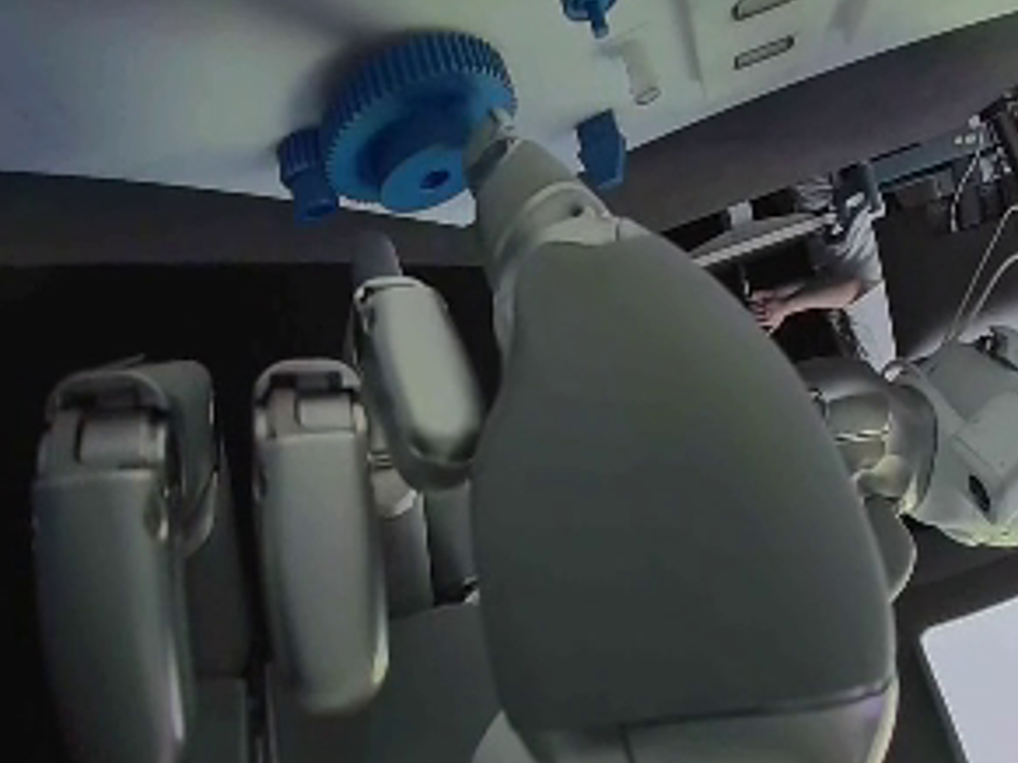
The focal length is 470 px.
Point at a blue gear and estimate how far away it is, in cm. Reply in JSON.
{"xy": [397, 131], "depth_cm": 12.9}
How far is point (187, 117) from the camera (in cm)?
11.1
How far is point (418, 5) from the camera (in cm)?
10.5
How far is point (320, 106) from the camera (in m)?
0.133
